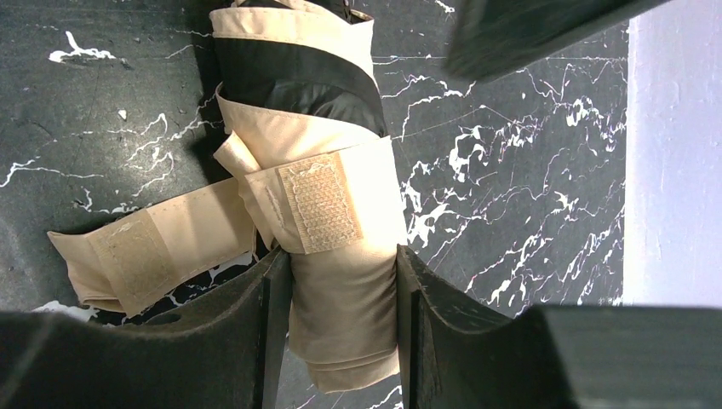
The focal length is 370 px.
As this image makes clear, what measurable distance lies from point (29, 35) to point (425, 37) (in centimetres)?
17.4

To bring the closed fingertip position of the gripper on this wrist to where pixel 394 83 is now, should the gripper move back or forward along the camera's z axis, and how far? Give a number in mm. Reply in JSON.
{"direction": "forward", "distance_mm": 47}

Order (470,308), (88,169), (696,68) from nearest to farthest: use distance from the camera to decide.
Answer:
(470,308) → (88,169) → (696,68)

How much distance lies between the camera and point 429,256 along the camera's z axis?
0.228 metres

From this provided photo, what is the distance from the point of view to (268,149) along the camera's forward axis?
0.387 feet

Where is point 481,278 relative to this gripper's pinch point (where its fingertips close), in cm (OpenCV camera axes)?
(9.6, 3.4, 12.1)

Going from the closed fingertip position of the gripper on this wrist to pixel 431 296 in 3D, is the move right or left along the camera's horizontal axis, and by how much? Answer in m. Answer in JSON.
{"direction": "right", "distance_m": 0.025}

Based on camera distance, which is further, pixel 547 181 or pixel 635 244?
pixel 635 244

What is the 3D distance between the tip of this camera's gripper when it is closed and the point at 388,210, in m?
0.030

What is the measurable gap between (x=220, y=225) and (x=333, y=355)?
64 millimetres

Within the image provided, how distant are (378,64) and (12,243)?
0.160 meters

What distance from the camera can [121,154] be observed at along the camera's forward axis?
11.9 centimetres

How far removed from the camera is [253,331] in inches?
3.50

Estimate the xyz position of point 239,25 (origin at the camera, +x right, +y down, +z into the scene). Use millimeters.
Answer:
(-38, -57, 114)

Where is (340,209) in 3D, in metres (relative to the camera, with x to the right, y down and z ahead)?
(-0.007, 0.000, 0.121)

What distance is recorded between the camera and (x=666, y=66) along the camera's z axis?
1.493ft

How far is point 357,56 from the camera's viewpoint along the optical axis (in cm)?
12.4

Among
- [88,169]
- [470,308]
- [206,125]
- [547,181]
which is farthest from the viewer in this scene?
[547,181]

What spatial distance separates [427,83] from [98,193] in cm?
17.0

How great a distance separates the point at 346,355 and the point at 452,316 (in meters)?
0.072

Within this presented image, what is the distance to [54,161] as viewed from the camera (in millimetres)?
108

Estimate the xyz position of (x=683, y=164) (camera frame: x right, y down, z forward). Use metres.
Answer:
(0.411, -0.056, 0.467)

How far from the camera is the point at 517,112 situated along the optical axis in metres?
0.285

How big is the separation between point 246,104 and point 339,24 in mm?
39

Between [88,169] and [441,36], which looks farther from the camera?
[441,36]

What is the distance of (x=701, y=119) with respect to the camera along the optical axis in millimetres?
444

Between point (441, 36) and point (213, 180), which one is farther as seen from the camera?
point (441, 36)
